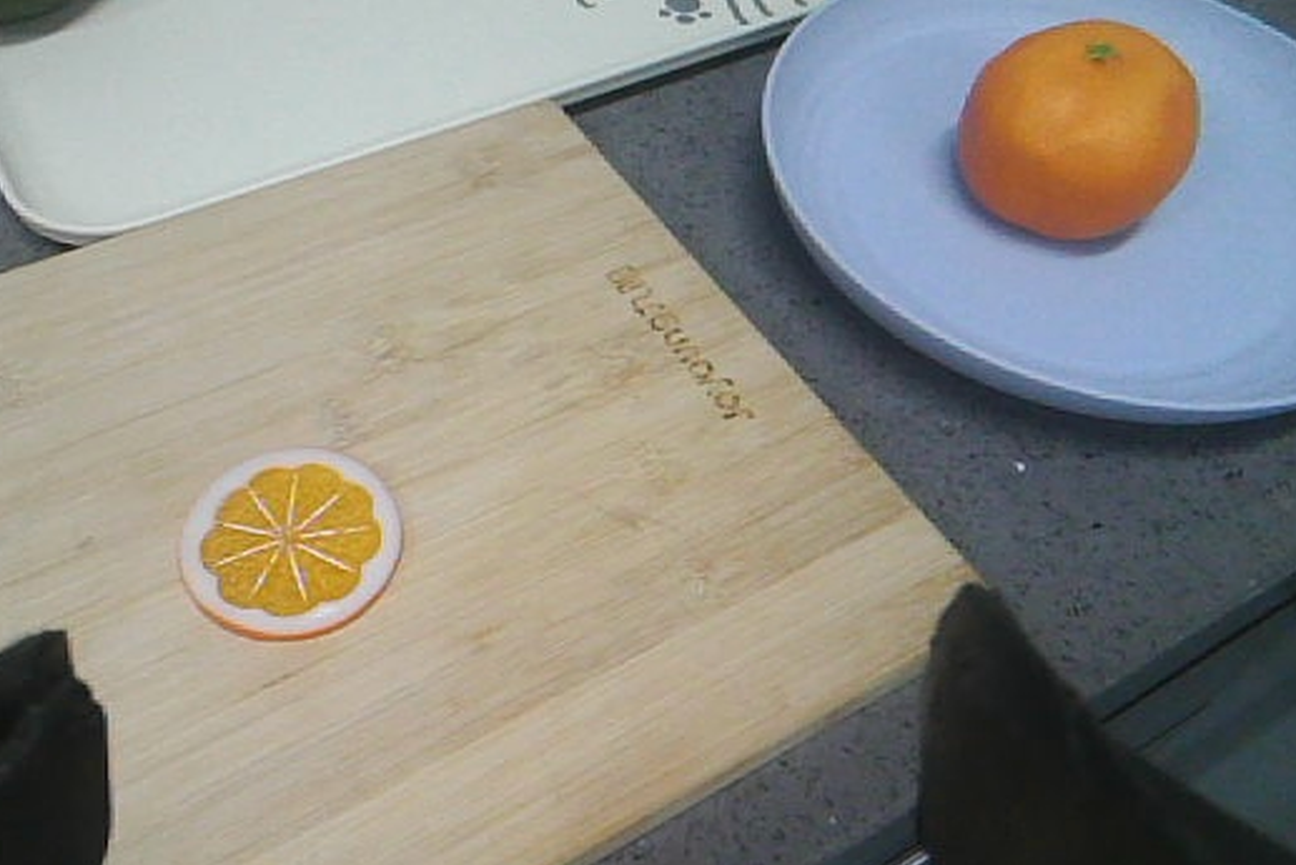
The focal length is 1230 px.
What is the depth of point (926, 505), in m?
0.362
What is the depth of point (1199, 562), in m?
0.354
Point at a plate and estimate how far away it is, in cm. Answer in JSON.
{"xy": [1204, 317], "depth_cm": 40.9}
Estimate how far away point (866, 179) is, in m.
0.441
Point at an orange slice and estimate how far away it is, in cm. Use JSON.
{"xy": [289, 542], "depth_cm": 32.3}
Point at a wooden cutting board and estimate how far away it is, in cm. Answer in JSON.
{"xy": [663, 570], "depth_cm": 32.8}
